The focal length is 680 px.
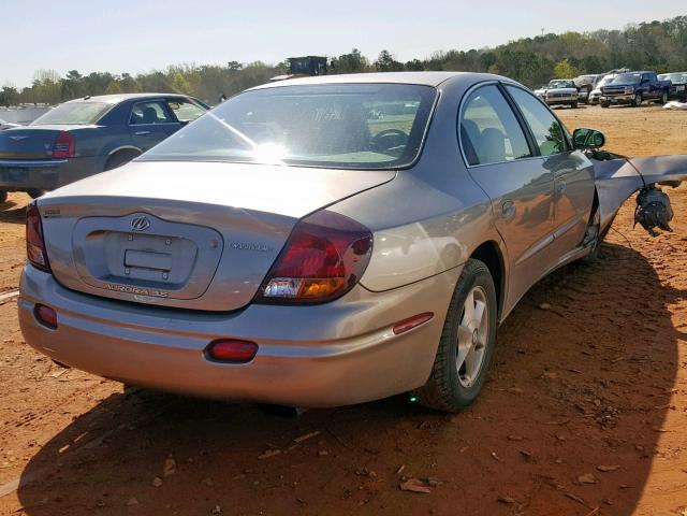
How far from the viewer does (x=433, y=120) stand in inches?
126

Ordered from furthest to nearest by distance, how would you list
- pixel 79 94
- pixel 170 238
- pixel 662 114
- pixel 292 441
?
pixel 79 94 → pixel 662 114 → pixel 292 441 → pixel 170 238

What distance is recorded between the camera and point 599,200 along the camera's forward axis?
202 inches

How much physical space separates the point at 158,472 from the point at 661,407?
229 centimetres

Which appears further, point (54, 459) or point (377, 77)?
point (377, 77)

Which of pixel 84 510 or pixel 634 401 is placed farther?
pixel 634 401

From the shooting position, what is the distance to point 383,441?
2.95 meters

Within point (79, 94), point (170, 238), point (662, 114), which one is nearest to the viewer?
point (170, 238)

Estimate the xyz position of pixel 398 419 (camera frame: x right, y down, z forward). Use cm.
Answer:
(25, 74, 313)

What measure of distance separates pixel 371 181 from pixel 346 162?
0.25 m

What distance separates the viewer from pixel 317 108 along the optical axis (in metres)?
3.41

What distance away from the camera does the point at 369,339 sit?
8.03ft

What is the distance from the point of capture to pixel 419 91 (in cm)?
345

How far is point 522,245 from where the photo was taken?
145 inches

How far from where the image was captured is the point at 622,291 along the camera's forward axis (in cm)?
496

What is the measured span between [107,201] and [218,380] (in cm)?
82

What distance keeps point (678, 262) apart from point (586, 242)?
113cm

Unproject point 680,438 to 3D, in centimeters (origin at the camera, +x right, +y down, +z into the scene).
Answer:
(145, 77, 294)

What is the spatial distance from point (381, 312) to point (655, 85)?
38236 mm

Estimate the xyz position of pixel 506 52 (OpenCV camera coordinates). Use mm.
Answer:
(18450, -23321, 77562)

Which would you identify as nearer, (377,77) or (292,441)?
(292,441)

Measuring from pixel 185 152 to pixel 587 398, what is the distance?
2283 mm

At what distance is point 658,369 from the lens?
11.9ft
